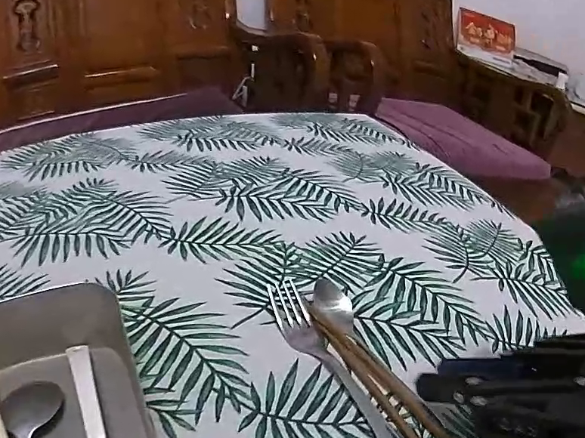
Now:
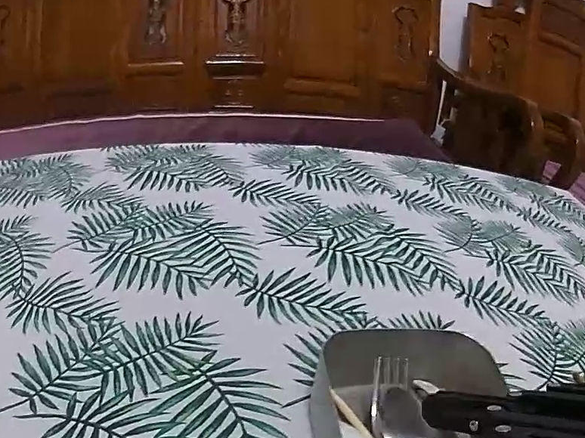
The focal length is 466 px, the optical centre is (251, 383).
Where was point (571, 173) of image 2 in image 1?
[373, 97]
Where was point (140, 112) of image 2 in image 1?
out of view
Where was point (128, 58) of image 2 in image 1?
out of view
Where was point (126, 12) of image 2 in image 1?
out of view
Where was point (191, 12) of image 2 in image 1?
out of view
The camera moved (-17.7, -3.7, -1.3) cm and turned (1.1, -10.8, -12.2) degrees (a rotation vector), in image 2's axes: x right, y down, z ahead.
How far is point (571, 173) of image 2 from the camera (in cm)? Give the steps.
In image 1: (373, 97)
Lens distortion: too large to triangulate
Depth by eye ≈ 74.6 cm
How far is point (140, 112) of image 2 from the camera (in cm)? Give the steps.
In image 1: out of view, so can't triangulate
Depth by eye ≈ 112.4 cm
